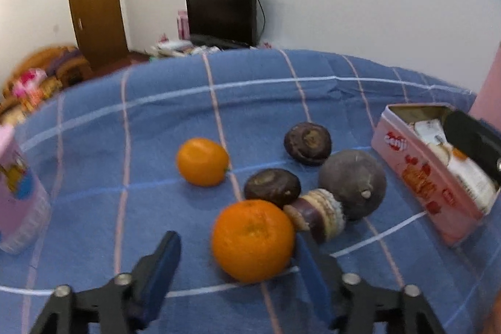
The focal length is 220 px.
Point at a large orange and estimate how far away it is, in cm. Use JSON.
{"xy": [253, 234], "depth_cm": 10.7}
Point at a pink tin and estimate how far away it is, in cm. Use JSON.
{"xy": [426, 167], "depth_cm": 14.3}
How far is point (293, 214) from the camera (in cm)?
12.1
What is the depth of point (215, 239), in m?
0.116
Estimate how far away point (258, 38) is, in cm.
134.5
